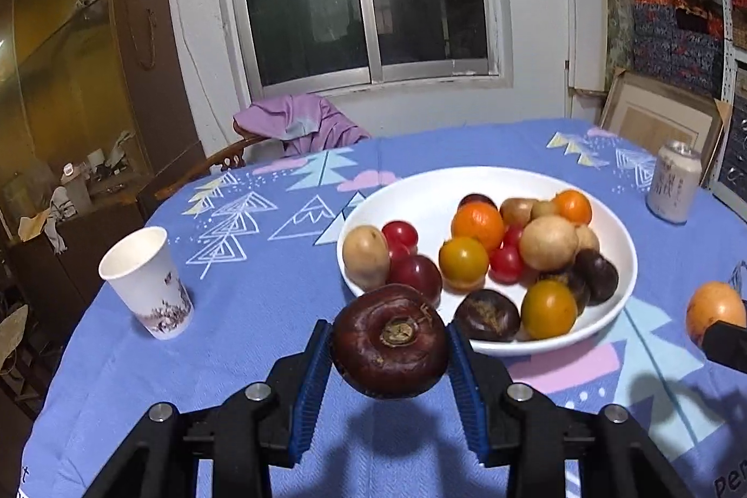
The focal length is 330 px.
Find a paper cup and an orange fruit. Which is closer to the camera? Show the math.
Paper cup: at (138, 268), depth ≈ 20.0 cm
Orange fruit: at (478, 221), depth ≈ 25.6 cm
Compare the depths: 20.0 < 25.6
Closer to the camera: paper cup
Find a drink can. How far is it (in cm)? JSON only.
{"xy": [664, 197], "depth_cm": 28.9}
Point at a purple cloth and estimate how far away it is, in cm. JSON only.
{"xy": [306, 124], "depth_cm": 98.9}
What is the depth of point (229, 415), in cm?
6.6
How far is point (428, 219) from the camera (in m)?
0.338
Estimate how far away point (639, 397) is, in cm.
15.5
